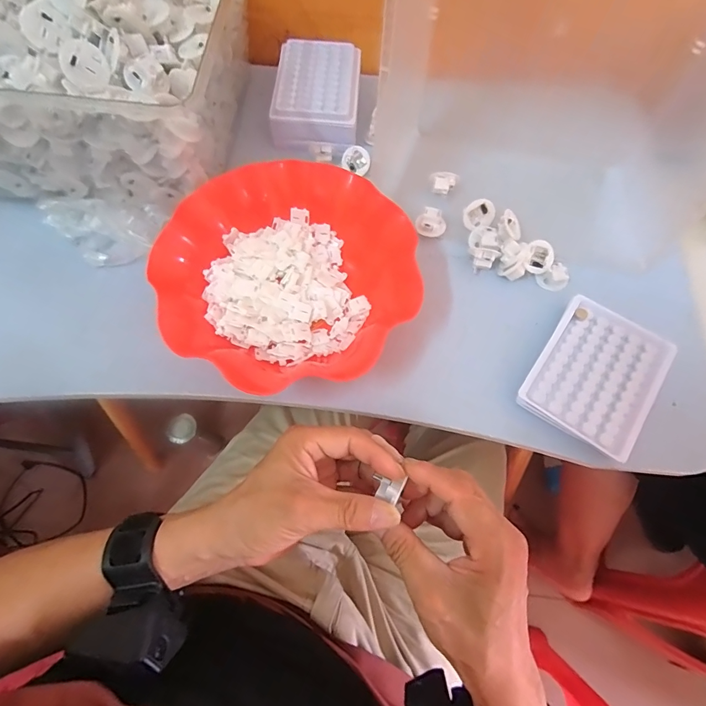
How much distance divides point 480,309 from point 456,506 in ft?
0.722

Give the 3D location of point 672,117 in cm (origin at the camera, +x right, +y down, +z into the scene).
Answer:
(31.5, -23.3, 38.8)

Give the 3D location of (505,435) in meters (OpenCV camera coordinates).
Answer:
(0.136, 0.073, 0.352)

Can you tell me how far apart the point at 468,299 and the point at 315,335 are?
6.33 inches

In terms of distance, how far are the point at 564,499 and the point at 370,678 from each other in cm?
61.7

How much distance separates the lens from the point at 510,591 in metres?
0.225

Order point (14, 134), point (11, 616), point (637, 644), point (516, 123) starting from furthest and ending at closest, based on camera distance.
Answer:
1. point (637, 644)
2. point (516, 123)
3. point (14, 134)
4. point (11, 616)

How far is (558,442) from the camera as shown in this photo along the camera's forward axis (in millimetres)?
348

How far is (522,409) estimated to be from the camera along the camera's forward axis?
1.167 ft

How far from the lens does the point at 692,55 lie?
14.39 inches

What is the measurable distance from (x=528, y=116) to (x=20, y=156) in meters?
0.509

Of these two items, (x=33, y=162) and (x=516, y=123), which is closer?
(x=33, y=162)

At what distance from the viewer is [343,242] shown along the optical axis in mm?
414

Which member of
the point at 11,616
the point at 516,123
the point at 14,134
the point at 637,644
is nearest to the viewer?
the point at 11,616

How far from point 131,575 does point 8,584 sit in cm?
8.5

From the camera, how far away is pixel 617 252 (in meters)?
0.417

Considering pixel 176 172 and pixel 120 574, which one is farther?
pixel 176 172

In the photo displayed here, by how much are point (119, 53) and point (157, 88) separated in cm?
3.3

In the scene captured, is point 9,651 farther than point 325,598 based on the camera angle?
No

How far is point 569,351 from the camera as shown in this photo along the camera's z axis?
36.1 centimetres

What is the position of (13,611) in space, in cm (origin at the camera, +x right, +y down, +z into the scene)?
(-21.9, 16.7, 25.4)

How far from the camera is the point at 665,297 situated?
15.41 inches

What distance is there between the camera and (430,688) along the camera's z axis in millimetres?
277
